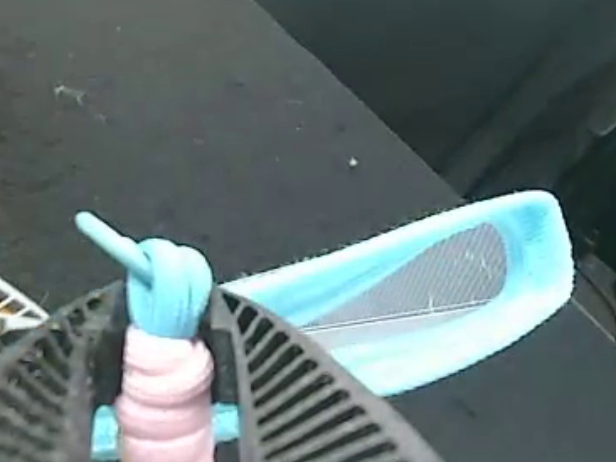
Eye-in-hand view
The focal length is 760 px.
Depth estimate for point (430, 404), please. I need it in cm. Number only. 39.7
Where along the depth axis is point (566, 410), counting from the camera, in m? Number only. 0.434
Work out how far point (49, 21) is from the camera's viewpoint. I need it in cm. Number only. 45.7
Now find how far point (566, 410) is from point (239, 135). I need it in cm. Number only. 24.1
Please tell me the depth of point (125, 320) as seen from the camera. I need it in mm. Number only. 129
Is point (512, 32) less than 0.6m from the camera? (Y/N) N
